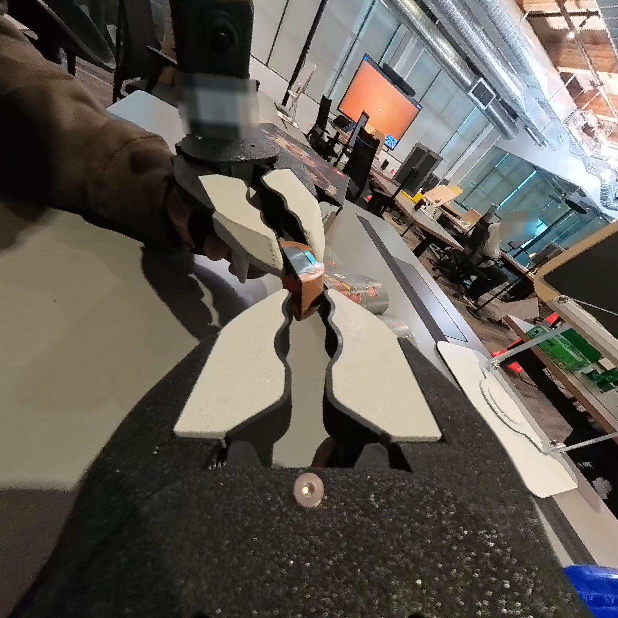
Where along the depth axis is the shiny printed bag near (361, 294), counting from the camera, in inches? It's roughly 14.0in from the lens.
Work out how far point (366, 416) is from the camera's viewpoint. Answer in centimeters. About 6.8cm from the camera.
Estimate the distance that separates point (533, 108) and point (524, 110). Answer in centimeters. approx 11.6cm
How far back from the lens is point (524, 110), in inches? The depth is 185.5in.
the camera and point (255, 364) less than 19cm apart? Yep
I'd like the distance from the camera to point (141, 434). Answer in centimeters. Depth: 6.2cm.
